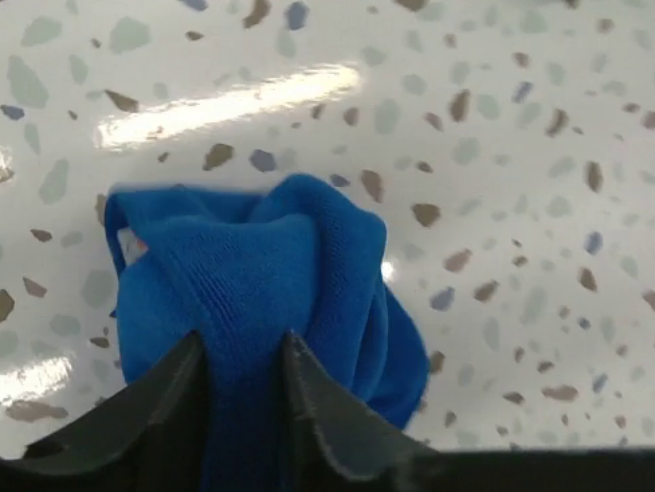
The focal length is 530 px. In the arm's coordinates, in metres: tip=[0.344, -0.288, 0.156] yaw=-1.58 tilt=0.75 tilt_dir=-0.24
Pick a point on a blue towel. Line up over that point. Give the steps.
Blue towel: at (239, 268)
Spot straight below the gripper: (244, 342)
Gap right in the image ~ -0.001 m
Gap up in the image ~ 0.021 m
Image right, in the arm's axes = (cos(yaw), sin(yaw)) = (cos(-1.58), sin(-1.58)) = (-0.009, -1.000)
Image up, in the arm's axes = (-sin(yaw), cos(yaw)) = (1.000, -0.009)
Move = gap right * image right + gap up * image up = -0.001 * (-0.009, -1.000) + 0.021 * (1.000, -0.009) = (0.021, 0.001) m
New position = tip + move = (0.344, -0.288) + (0.021, 0.001) = (0.365, -0.287) m
Distance to move = sqrt(0.021**2 + 0.001**2) = 0.021 m
Lined up before the move (within 0.02 m)? 0.021 >= 0.02, so no
